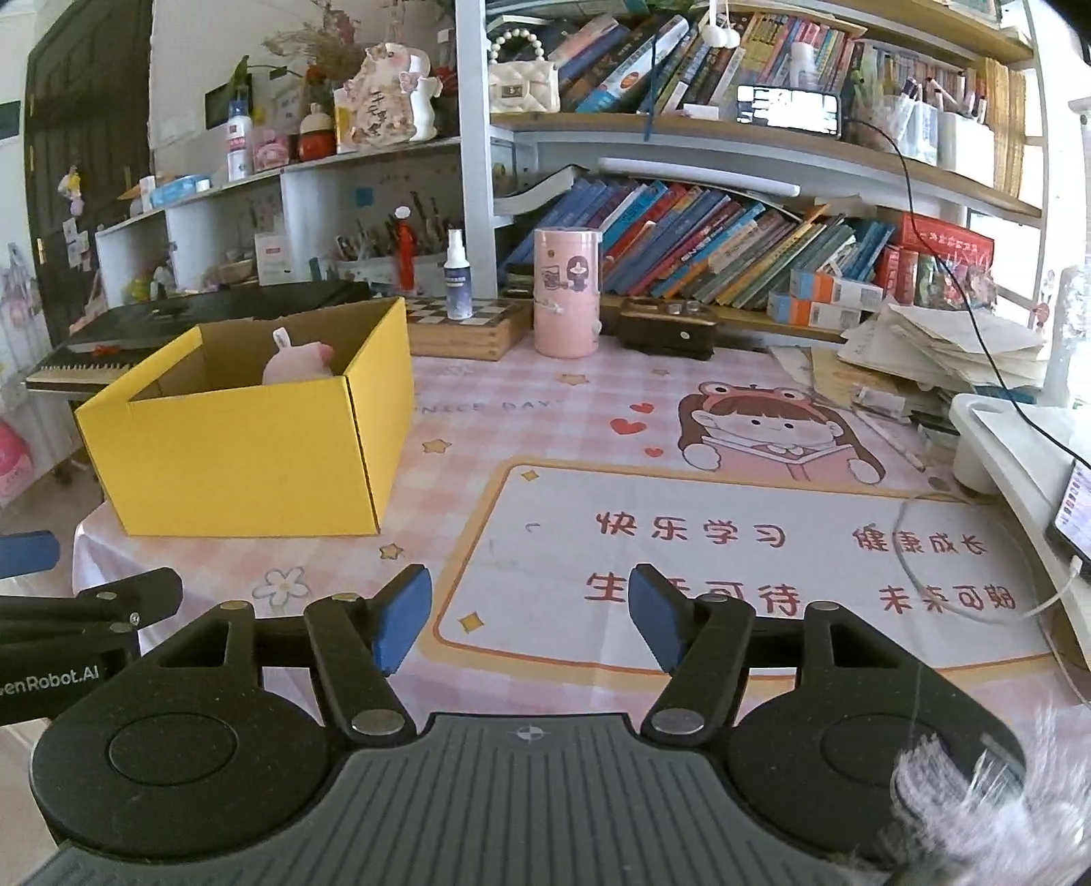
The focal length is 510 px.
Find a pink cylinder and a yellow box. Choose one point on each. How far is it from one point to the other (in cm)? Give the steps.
Pink cylinder: pixel (566, 293), depth ≈ 59.3 cm
Yellow box: pixel (253, 450), depth ≈ 29.5 cm
Offset in the image plane ≈ 29.4 cm
Depth offset = 59.3 − 29.5 = 29.8 cm
Distance = √(offset in the image plane² + depth offset²) = √(29.4² + 29.8²) = 41.9 cm
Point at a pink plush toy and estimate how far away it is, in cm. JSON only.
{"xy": [297, 364], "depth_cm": 37.9}
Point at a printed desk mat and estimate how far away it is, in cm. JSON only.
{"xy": [751, 545], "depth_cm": 31.9}
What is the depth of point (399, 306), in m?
0.443
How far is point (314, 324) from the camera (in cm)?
45.8
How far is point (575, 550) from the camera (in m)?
0.324
